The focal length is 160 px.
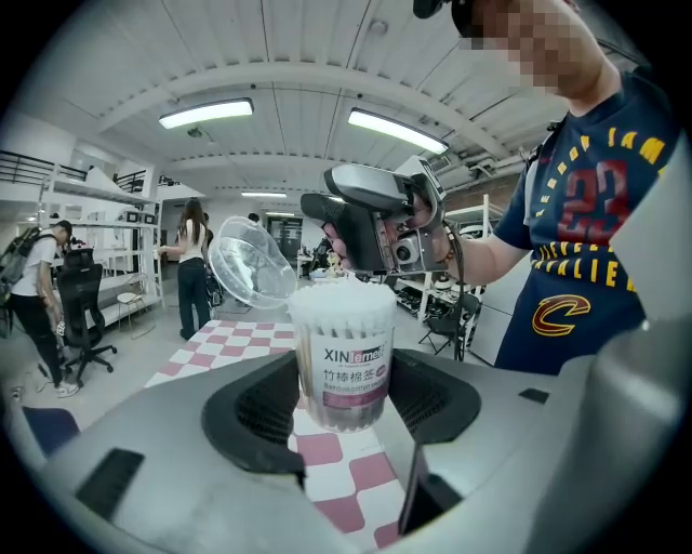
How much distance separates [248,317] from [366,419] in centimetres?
290.0

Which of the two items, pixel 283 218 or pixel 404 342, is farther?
pixel 283 218

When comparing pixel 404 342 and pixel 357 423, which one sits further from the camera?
pixel 404 342

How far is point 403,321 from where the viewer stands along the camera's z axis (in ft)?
9.26

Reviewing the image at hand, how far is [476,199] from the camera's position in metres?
2.35

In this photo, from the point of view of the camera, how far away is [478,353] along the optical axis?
1667 mm

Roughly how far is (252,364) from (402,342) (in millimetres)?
2465

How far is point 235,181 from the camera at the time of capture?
11.615 ft

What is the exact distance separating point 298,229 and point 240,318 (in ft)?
11.95

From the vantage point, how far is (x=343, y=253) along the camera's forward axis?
19.6 cm

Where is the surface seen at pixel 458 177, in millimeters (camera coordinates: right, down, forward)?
(2078, -1744, 2346)

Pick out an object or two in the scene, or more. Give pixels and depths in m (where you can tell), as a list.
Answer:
- lid [251,260]
- cotton swab container [344,358]: 0.063 m

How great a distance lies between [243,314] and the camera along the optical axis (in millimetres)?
2474

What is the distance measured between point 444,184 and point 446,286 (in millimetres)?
2091

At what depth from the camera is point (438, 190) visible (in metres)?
0.17

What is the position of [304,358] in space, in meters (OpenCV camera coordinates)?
(-0.019, 0.040, 0.071)

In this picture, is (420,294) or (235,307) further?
(420,294)

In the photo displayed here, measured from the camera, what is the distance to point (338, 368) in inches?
2.51
